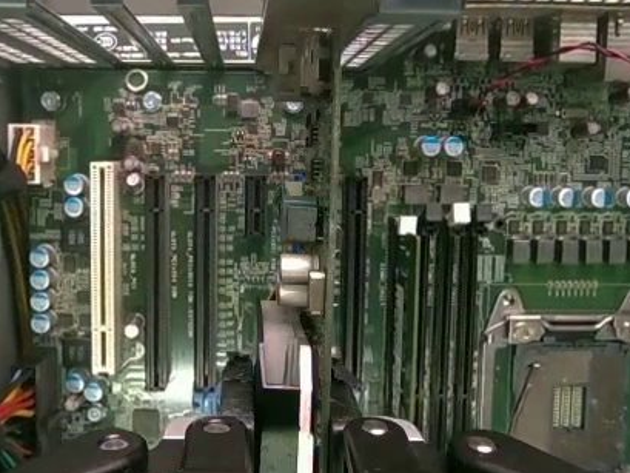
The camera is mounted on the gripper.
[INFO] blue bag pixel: no blue bag visible
